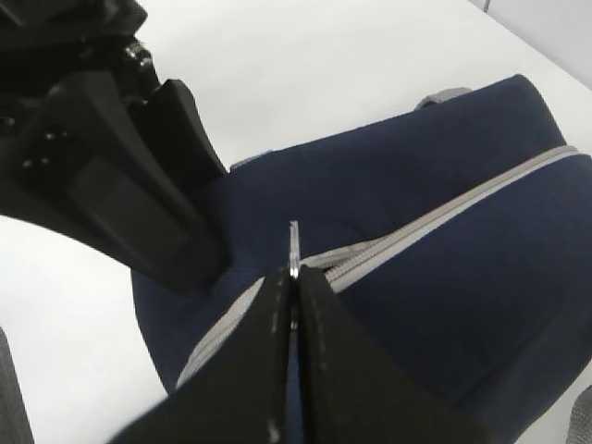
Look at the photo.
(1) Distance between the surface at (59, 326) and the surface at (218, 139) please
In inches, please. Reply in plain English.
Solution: Roughly 9.4 inches in a straight line.
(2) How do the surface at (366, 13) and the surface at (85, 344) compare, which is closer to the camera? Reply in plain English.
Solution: Pretty sure it's the surface at (85, 344).
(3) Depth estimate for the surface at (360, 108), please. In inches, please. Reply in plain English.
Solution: That's 19.4 inches.
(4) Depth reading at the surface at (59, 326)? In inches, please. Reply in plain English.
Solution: I'd estimate 16.2 inches.
